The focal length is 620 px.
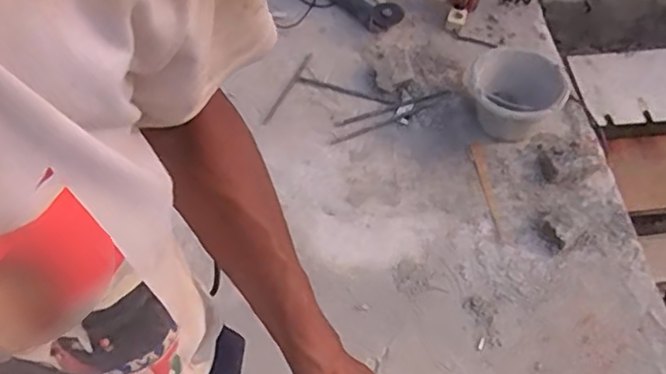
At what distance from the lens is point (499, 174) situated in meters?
1.689

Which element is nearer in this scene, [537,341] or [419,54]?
[537,341]

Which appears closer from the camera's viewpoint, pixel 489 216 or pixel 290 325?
pixel 290 325

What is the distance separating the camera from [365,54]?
74.82 inches

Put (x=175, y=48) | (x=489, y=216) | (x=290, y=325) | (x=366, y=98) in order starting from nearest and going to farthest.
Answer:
(x=175, y=48) → (x=290, y=325) → (x=489, y=216) → (x=366, y=98)

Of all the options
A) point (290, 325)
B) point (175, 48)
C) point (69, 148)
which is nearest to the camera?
point (69, 148)

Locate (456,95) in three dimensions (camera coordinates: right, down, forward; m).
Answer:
(0.369, -0.274, 1.861)

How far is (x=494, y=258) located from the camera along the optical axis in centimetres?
153.6

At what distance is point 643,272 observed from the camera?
1.525 m

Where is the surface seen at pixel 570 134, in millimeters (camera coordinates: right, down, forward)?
(662, -146, 1742)

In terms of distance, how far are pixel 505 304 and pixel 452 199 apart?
309 millimetres

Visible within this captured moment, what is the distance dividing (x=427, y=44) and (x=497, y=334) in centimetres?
95.7

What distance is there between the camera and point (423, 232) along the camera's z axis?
1578 millimetres

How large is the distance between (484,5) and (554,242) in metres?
0.951

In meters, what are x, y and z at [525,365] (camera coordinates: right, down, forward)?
(0.431, 0.399, 1.398)

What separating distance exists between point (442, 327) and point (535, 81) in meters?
0.805

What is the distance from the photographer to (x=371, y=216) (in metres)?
1.594

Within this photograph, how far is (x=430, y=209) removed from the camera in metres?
1.597

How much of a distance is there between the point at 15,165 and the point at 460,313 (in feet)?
4.395

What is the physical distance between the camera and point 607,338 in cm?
142.6

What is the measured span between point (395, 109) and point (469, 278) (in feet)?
1.818

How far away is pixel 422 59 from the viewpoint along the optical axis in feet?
6.383

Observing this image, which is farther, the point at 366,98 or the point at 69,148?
the point at 366,98
